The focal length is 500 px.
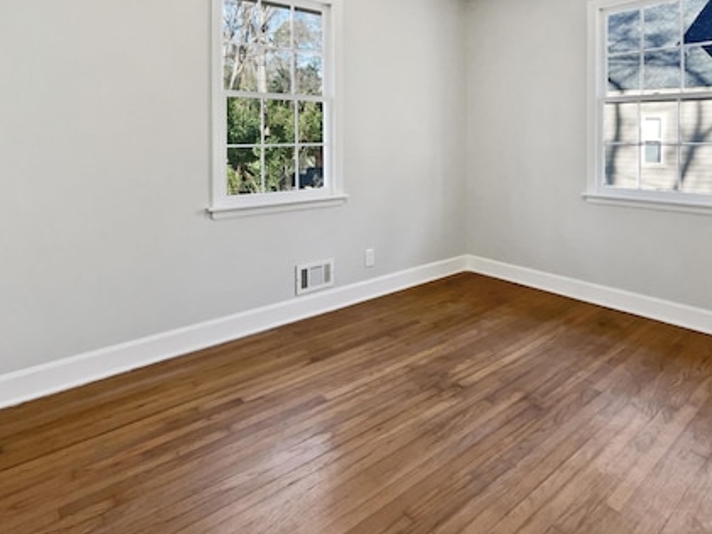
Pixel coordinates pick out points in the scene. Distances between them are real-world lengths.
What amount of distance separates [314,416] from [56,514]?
1.03 m

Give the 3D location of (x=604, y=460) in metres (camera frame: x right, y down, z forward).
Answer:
(1.02, 0.78, 2.08)

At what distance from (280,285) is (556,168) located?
8.07 ft

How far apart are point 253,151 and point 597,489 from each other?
9.04ft

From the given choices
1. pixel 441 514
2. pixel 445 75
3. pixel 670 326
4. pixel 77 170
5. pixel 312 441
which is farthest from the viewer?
pixel 445 75

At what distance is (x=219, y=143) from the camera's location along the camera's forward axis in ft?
10.6

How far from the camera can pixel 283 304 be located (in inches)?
147

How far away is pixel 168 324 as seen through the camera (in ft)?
10.6

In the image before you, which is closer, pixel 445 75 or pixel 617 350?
pixel 617 350

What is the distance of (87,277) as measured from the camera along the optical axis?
9.57ft

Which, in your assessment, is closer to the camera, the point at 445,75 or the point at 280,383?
the point at 280,383

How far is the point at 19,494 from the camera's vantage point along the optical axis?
82.4 inches

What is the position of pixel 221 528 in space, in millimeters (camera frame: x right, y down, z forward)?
(-445, 868, 1846)

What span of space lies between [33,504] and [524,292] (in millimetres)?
3505

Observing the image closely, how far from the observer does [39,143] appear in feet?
8.74

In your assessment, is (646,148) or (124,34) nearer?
(124,34)

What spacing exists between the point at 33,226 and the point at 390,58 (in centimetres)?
279

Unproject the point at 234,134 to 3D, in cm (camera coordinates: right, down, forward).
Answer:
(-80, -90, 336)

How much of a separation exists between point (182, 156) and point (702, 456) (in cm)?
308

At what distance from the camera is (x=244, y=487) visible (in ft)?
6.71

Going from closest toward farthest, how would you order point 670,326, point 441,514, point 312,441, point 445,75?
point 441,514, point 312,441, point 670,326, point 445,75

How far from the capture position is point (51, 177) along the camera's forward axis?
8.94 feet

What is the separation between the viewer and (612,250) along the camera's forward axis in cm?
380
